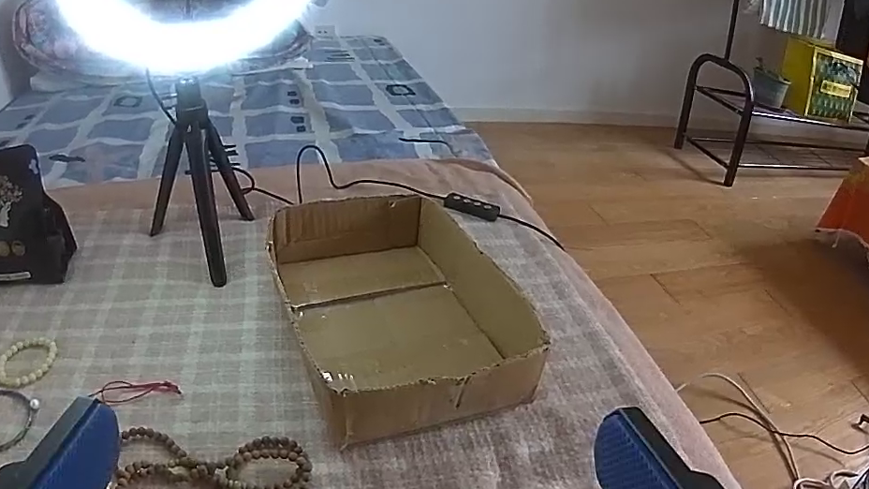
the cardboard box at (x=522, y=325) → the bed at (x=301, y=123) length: 68.1 cm
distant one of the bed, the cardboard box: the bed
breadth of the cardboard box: 18.7 cm
